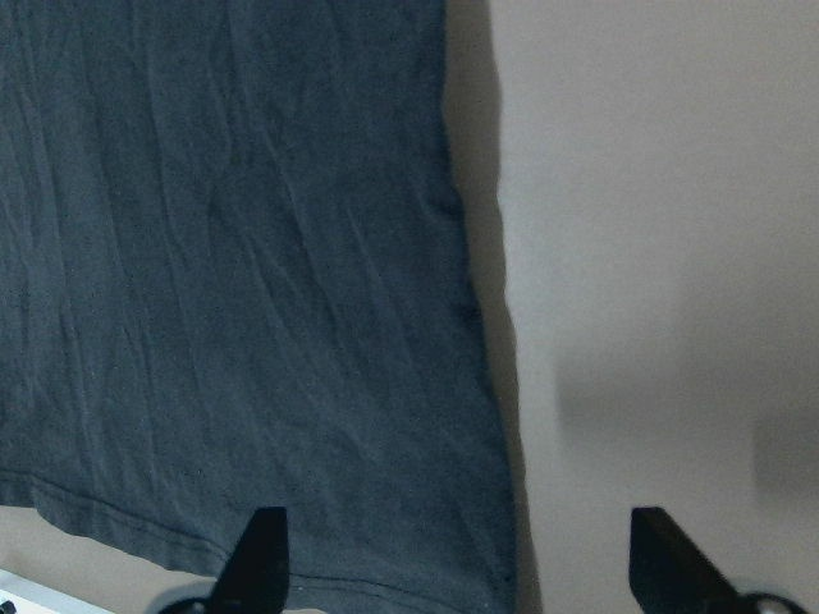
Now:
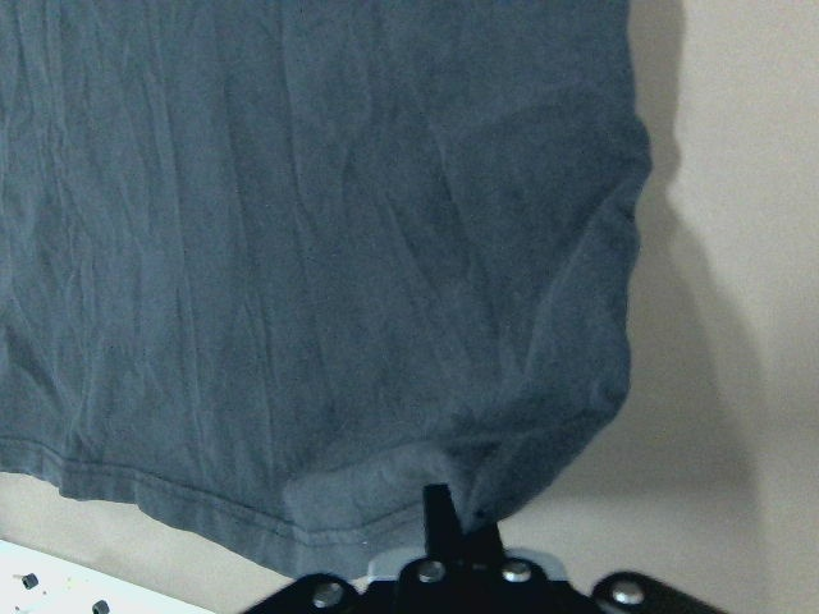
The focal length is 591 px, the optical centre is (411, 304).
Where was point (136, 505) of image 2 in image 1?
[35, 511]
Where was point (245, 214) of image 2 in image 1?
[120, 240]
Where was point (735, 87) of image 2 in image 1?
[545, 159]
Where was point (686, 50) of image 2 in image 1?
[504, 121]
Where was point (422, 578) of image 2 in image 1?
out of view
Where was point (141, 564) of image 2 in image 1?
[44, 565]
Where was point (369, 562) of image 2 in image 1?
hidden
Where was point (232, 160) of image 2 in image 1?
[105, 187]
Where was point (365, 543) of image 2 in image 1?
hidden
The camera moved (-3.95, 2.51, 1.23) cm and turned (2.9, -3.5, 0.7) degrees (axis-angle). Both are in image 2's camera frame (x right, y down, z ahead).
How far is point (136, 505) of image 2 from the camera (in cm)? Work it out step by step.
Match in image 1: (35, 511)
Lens distortion: small
Corrected for the turn = (35, 511) rotated by (-2.9, 3.5, -0.7) degrees = (80, 541)
Disparity in x = 80 − 136 = -56 px
Pixels from centre = 80 − 411 = -331 px
Depth = (focal length × move right − pixels from centre × move ahead) ÷ disparity = (591 × (-3.95) − (-331) × 1.23) ÷ (-56) = (-2334.45 − (-407.13)) ÷ (-56) = -1927.32 ÷ (-56) = 34.4 cm
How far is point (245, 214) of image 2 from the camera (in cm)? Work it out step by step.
Match in image 1: (120, 240)
Lens distortion: small
Corrected for the turn = (120, 240) rotated by (-2.9, 3.5, -0.7) degrees = (164, 275)
Disparity in x = 164 − 245 = -81 px
Pixels from centre = 164 − 411 = -247 px
Depth = (focal length × move right − pixels from centre × move ahead) ÷ disparity = (591 × (-3.95) − (-247) × 1.23) ÷ (-81) = (-2334.45 − (-303.81)) ÷ (-81) = -2030.64 ÷ (-81) = 25.1 cm
